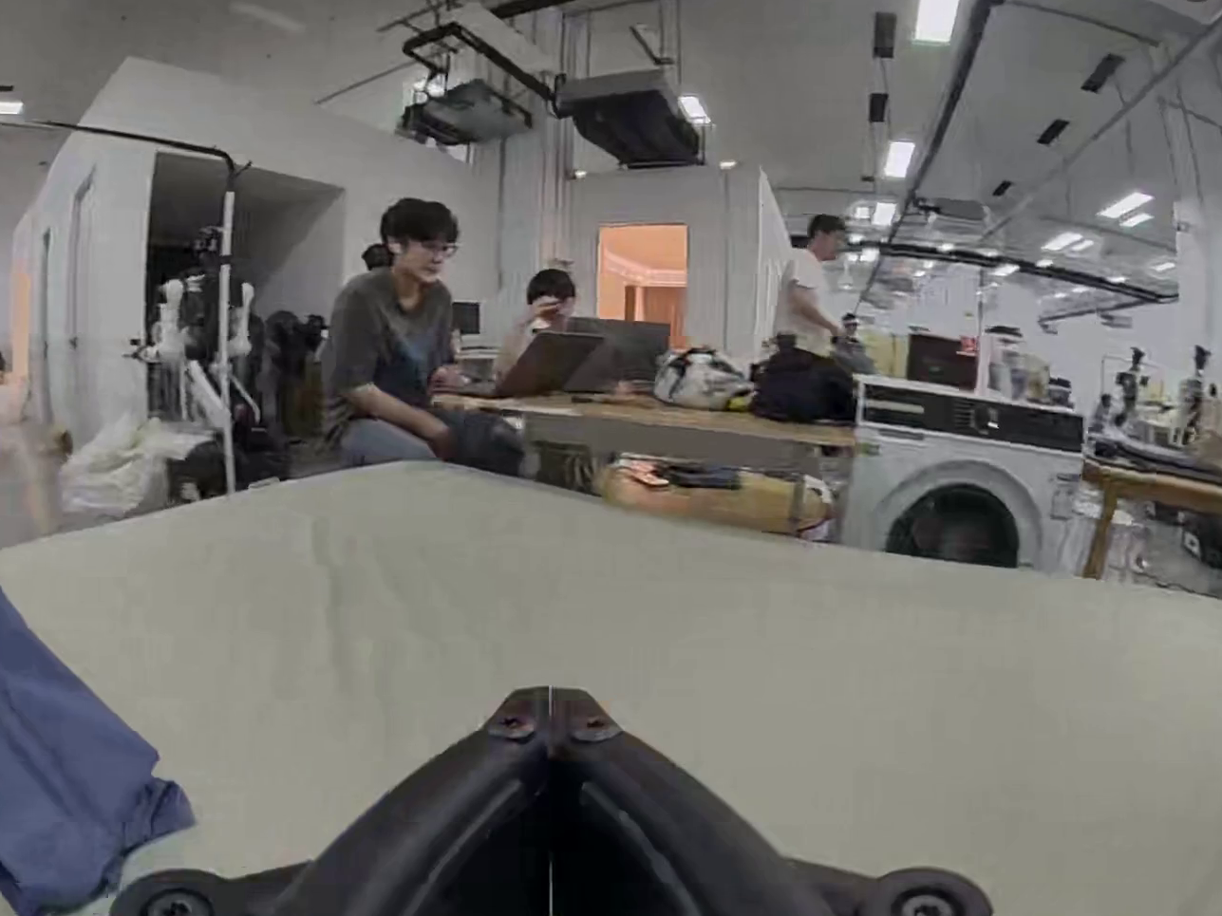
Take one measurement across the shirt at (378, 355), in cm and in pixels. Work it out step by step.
Real span ≈ 41.2 cm
Edges: (323, 355), (452, 355)
Apparent span = 452 − 323 = 129 px
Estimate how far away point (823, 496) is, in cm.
123.2
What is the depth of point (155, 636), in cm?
44.1
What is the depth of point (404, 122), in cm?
503.7
